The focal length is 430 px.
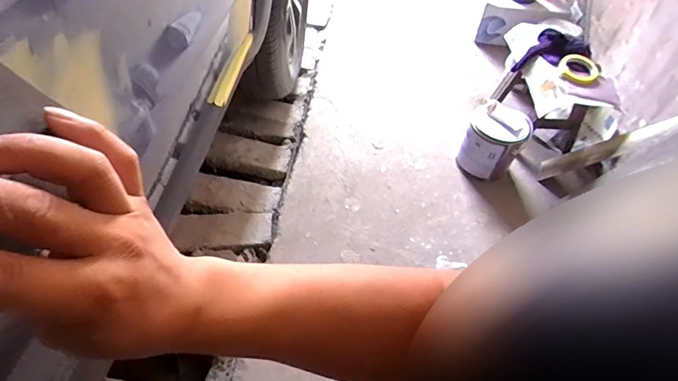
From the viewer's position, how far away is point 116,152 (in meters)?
0.222

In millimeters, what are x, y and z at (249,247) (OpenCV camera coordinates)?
(-227, 144, 1073)

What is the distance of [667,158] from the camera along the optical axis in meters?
1.004

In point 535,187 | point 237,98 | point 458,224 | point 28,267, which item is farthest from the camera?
point 237,98

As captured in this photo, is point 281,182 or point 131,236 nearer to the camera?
point 131,236

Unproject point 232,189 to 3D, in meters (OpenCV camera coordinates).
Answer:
(-0.298, -0.002, 1.191)

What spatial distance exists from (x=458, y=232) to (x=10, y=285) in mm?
1035

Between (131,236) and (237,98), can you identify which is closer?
(131,236)

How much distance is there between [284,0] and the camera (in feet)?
3.357

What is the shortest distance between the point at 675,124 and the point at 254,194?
107.3cm

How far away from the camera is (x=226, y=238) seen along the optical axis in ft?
3.548

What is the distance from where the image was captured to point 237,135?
4.506 feet

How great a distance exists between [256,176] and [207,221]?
228 millimetres

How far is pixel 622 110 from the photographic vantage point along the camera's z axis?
49.81 inches

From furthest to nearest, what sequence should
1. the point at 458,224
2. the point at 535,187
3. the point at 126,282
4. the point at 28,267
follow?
the point at 535,187 → the point at 458,224 → the point at 126,282 → the point at 28,267

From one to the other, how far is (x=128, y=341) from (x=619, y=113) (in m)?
1.460

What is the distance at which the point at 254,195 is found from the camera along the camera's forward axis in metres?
1.183

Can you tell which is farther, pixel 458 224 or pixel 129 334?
pixel 458 224

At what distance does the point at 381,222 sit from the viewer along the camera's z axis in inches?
43.31

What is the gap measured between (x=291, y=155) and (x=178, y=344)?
1.079 m

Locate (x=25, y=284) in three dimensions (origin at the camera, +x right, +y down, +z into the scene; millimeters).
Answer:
(-123, 37, 167)

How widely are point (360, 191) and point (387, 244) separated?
0.177m

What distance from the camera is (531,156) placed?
1330 millimetres
